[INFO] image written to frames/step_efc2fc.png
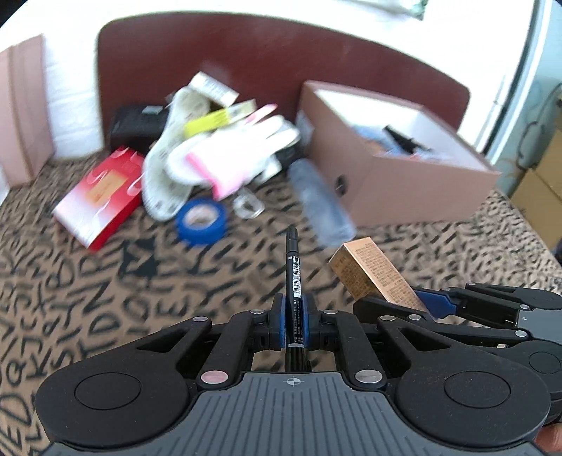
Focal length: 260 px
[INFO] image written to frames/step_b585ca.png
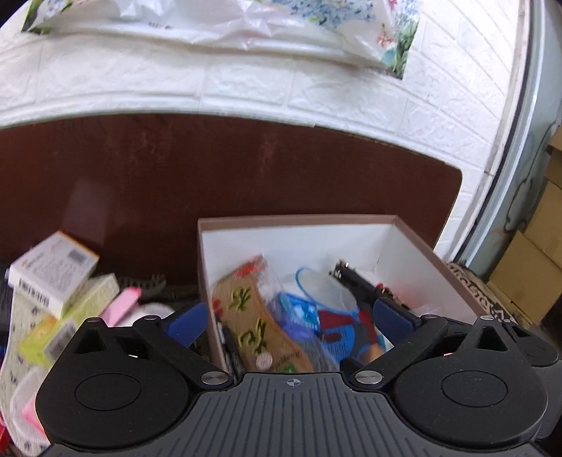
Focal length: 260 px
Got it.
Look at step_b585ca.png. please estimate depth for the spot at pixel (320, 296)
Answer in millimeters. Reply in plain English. Depth: 312 mm.
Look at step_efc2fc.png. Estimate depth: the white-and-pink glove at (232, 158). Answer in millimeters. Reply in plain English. I'd say 298 mm.
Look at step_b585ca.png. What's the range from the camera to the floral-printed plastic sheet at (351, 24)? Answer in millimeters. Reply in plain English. Its depth is about 203 mm.
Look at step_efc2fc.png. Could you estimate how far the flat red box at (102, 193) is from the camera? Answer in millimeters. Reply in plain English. About 260 mm from the camera.
